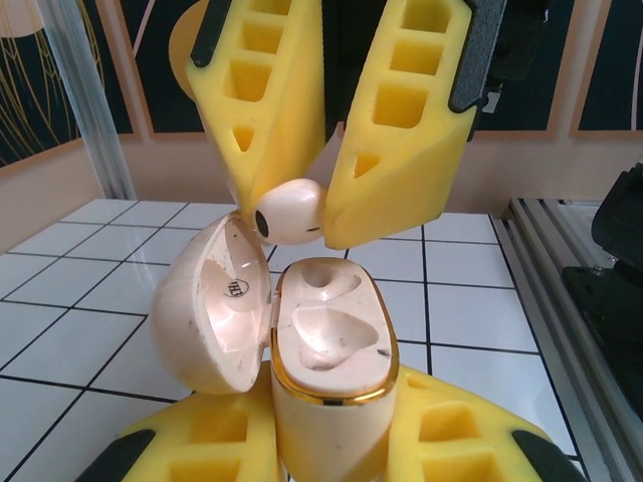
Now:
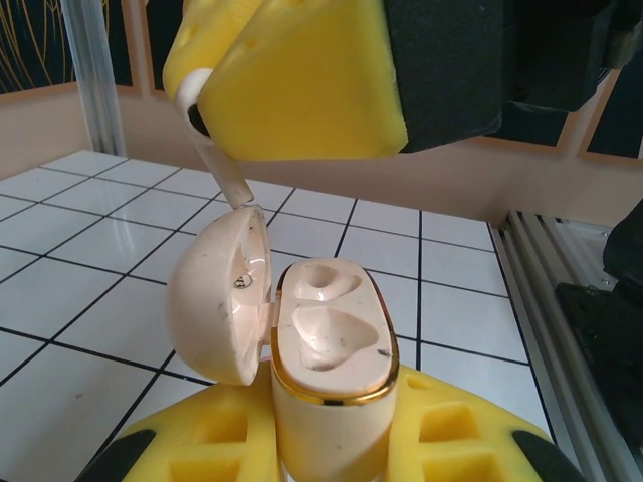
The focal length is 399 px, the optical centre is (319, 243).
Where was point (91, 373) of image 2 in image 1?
[126, 413]
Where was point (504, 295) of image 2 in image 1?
[510, 287]
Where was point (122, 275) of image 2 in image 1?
[144, 316]
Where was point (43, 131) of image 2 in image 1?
[57, 188]
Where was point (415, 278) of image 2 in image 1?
[421, 281]
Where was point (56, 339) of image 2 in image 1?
[92, 386]
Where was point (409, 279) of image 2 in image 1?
[414, 283]
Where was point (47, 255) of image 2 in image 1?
[74, 306]
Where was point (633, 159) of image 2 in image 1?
[627, 131]
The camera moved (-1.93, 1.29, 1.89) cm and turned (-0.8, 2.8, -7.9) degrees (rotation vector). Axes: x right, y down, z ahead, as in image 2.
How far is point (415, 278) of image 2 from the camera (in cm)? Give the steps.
Match in image 1: (421, 281)
Lens distortion: small
Corrected for the turn = (421, 281) rotated by (0.8, -2.8, 7.9) degrees = (395, 287)
Disparity in x = 395 - 415 = -20 px
Pixels from centre = 395 - 319 = 76 px
Depth = (focal length · move right - pixels from centre · move ahead) / disparity = (399 · (-1.93) - 76 · 1.89) / (-20) = (-770.07 - 143.64) / (-20) = -913.71 / (-20) = 45.7 cm
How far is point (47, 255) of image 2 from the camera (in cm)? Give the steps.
Match in image 1: (74, 306)
Lens distortion: small
Corrected for the turn = (74, 306) rotated by (0.8, -2.8, 7.9) degrees = (41, 266)
Disparity in y = 266 - 255 = 11 px
Pixels from centre = 266 - 243 = 23 px
Depth = (focal length · move down - pixels from centre · move ahead) / disparity = (399 · 1.29 - 23 · 1.89) / 11 = (514.71 - 43.47) / 11 = 471.24 / 11 = 42.8 cm
